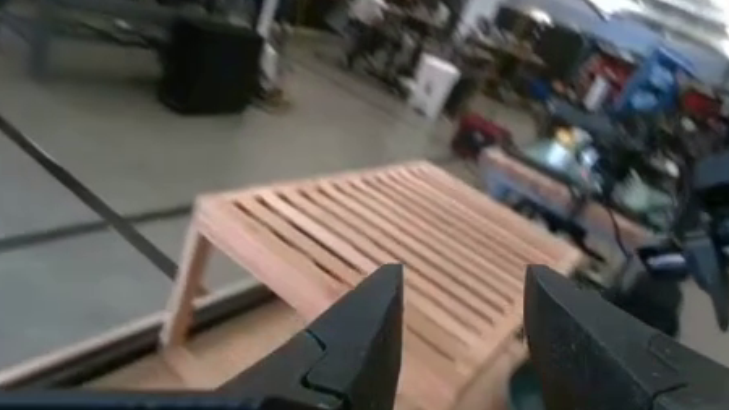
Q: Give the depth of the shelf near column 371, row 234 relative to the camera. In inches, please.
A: Estimated at 19.1 in.
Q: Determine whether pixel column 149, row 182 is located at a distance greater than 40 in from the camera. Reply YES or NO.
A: YES
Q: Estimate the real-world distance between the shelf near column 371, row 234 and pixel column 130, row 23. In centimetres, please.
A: Approximately 345.4 cm.
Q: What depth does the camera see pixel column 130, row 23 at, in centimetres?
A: Somewhere near 340.1 cm.
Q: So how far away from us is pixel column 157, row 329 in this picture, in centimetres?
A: Pixel column 157, row 329 sits about 51.5 cm away.
